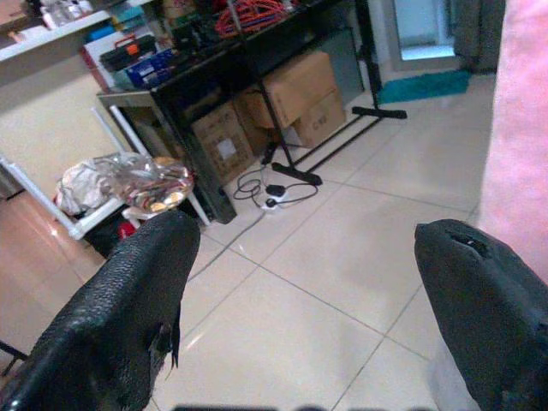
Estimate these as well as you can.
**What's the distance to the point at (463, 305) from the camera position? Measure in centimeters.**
7.7 cm

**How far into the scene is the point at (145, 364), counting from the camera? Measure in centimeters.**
6.6 cm

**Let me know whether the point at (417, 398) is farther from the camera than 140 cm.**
no

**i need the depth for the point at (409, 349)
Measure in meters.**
0.936 m

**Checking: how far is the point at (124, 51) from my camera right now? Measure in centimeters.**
157.9 cm

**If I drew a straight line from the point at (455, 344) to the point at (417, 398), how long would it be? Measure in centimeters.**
93.5 cm

